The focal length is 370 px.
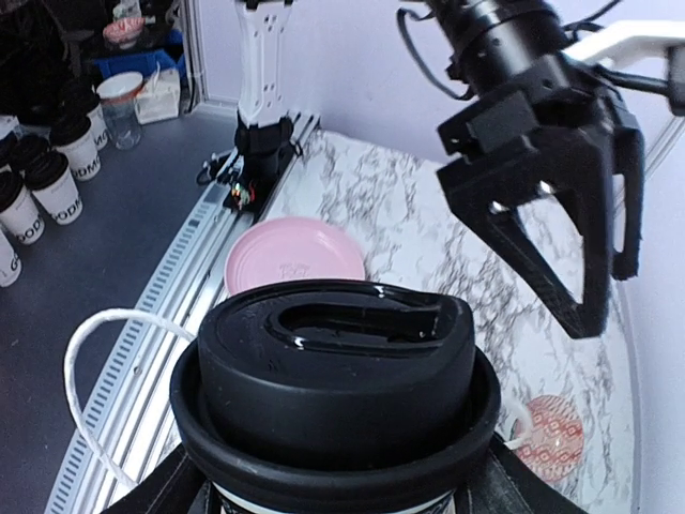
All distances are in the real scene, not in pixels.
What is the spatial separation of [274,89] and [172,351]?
384 millimetres

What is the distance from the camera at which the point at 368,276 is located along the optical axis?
0.56 metres

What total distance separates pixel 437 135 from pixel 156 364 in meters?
0.67

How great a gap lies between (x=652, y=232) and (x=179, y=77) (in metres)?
1.10

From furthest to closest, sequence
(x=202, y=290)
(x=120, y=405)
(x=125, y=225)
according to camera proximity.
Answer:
(x=125, y=225)
(x=202, y=290)
(x=120, y=405)

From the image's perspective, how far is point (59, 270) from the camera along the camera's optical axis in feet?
1.63

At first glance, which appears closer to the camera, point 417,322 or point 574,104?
point 417,322

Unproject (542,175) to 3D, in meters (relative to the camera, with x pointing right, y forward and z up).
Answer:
(0.071, 0.110, 0.027)

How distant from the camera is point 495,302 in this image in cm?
55.4

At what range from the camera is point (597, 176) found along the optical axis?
9.5 centimetres

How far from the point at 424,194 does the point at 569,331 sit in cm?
57.6

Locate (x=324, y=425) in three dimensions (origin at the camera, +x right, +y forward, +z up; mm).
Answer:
(-2, 57, -29)

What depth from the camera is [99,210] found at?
0.58m

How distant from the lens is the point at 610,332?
0.54 m

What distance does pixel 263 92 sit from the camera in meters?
0.47

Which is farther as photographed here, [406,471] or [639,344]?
[639,344]

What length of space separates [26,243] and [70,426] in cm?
35.5

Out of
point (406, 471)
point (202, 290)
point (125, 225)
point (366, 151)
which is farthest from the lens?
point (366, 151)

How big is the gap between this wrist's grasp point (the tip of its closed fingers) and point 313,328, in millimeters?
33

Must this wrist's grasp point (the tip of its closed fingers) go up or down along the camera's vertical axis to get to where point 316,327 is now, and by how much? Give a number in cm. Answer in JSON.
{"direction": "up", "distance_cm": 3.3}

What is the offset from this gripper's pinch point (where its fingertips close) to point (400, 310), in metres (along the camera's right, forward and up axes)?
(0.017, 0.003, 0.037)

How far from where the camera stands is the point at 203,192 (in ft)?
2.05

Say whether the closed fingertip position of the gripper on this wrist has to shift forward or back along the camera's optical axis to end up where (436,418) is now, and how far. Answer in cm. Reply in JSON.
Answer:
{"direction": "back", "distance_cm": 3.1}

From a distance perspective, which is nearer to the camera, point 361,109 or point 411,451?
point 411,451

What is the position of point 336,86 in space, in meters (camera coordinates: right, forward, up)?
(0.006, 0.728, 0.356)

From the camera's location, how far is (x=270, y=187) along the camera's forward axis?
63.6 cm

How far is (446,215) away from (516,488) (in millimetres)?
627
